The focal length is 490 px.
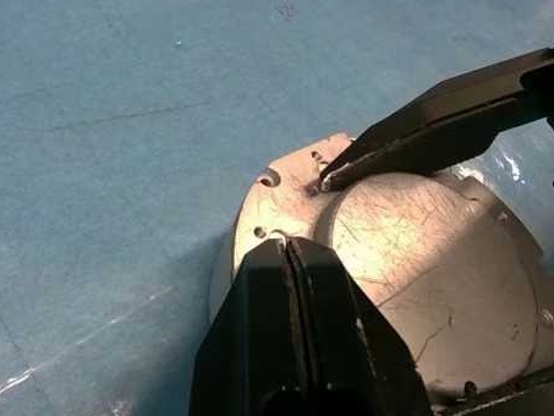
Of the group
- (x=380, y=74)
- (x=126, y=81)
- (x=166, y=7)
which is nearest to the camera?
(x=126, y=81)

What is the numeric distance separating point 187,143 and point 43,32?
66 mm

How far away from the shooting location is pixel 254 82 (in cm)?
19.0

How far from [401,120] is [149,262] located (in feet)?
0.26

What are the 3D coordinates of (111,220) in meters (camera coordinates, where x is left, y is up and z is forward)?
(0.049, -0.004, 0.138)

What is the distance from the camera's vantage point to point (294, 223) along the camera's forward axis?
0.11 meters

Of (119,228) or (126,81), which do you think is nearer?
(119,228)

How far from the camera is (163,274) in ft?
0.45

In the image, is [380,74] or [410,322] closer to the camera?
[410,322]

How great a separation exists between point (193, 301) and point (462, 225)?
7.6 centimetres

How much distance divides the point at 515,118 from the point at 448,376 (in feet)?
0.25

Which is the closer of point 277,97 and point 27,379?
point 27,379

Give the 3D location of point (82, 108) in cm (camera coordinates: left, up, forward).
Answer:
(6.4, 3.3, 15.2)

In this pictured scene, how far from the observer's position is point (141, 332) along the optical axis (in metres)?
0.13

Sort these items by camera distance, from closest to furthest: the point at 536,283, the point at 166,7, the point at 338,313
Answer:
the point at 338,313, the point at 536,283, the point at 166,7

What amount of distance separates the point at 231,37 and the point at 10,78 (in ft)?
0.29

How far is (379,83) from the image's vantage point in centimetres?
22.2

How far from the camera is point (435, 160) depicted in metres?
0.14

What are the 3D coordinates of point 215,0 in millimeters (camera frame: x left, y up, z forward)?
(27, 91, 204)

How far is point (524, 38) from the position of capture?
12.07 inches

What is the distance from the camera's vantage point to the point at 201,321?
135 mm

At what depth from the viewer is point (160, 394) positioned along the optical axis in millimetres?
122
